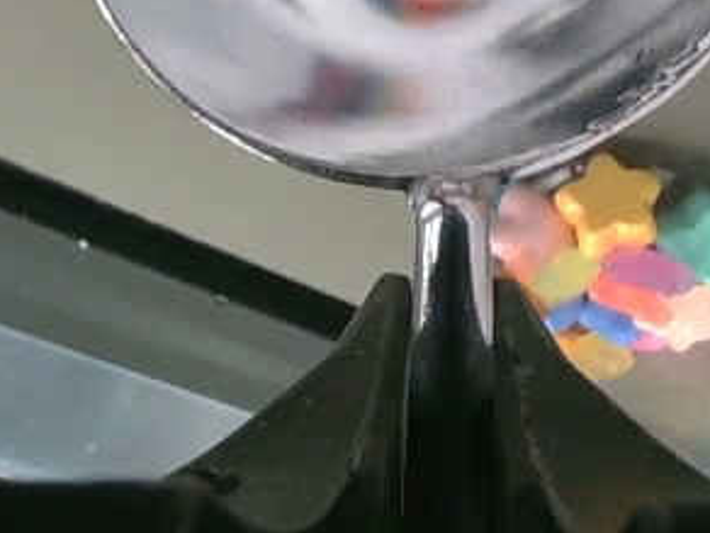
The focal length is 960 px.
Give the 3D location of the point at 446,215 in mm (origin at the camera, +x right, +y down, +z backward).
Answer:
(10, -6, -107)

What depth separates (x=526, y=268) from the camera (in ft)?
0.715

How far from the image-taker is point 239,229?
0.312 meters

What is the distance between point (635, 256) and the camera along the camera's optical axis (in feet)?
0.687

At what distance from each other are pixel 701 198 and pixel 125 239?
212mm

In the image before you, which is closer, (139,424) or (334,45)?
(334,45)

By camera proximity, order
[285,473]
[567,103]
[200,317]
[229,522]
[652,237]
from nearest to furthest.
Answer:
[229,522]
[285,473]
[567,103]
[652,237]
[200,317]

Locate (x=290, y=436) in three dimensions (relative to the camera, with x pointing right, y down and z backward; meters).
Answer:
(-0.005, 0.014, -0.086)

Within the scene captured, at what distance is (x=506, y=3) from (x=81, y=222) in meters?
0.277

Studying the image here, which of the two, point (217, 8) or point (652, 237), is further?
point (652, 237)

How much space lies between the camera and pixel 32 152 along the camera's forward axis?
30.1cm

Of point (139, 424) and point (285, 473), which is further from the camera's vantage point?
point (139, 424)

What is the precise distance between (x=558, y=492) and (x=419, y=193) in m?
0.045

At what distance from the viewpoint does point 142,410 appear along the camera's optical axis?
0.527m

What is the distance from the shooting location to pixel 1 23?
23.9 cm

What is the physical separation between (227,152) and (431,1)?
0.180 meters

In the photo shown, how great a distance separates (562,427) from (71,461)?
0.648m

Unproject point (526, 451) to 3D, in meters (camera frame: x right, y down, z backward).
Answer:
(0.014, 0.015, -0.081)

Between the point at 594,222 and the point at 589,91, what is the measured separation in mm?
111

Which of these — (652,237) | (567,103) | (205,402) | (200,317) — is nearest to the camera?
(567,103)

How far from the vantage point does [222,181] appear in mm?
285

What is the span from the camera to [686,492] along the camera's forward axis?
0.072 m

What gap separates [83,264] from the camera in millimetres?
368
